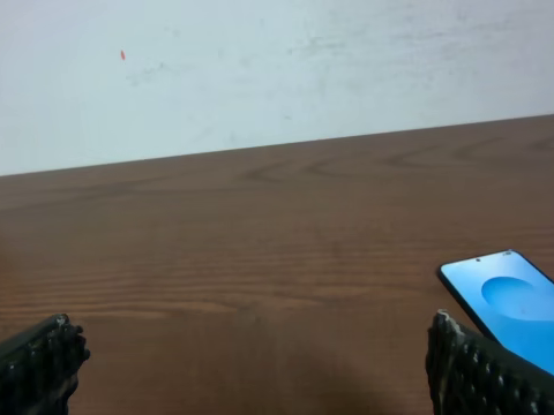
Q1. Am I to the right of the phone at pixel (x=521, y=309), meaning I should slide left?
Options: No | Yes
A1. No

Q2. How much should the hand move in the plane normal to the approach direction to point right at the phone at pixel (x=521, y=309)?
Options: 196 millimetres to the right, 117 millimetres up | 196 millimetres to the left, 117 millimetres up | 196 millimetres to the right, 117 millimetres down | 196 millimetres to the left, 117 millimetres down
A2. 196 millimetres to the right, 117 millimetres down

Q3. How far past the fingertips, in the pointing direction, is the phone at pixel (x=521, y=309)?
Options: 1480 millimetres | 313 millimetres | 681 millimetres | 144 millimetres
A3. 144 millimetres

